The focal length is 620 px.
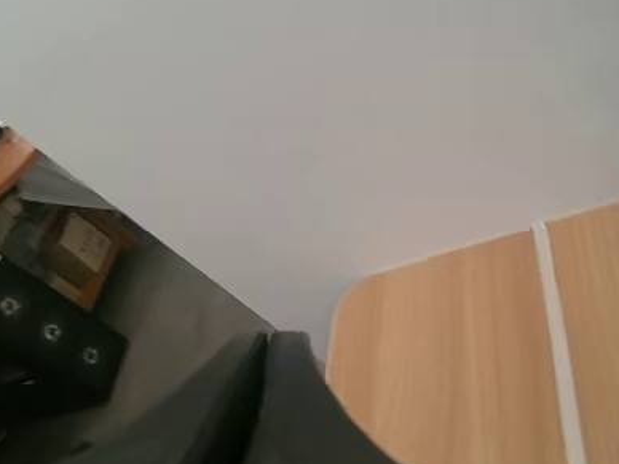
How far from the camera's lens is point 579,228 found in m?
0.488

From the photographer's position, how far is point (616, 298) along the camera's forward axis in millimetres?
430

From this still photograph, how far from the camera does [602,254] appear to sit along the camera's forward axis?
0.461 m

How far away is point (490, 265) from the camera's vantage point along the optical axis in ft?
1.713

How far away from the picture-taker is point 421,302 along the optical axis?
543mm

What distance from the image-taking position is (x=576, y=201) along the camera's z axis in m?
0.480
